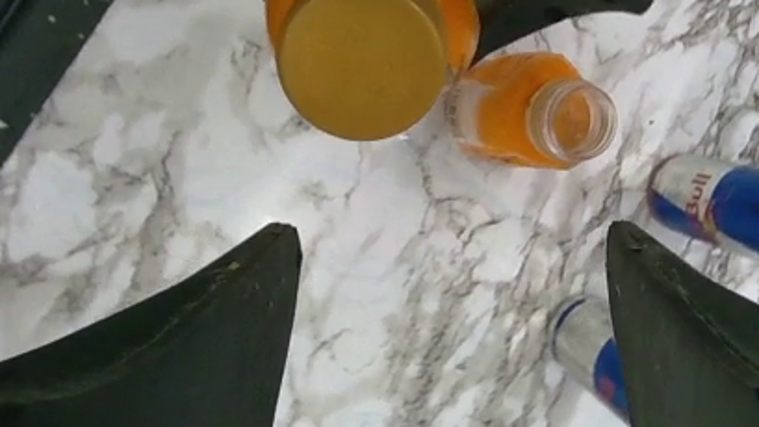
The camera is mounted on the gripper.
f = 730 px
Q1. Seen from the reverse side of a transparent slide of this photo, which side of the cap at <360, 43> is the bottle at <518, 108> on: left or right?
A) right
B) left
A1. B)

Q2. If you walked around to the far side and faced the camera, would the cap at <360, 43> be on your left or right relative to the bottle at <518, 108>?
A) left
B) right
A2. B)

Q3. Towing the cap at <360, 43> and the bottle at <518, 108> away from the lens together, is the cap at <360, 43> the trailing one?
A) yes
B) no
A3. A)

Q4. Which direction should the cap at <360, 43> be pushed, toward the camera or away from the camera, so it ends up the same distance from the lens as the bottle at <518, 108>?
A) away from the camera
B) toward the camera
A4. A)

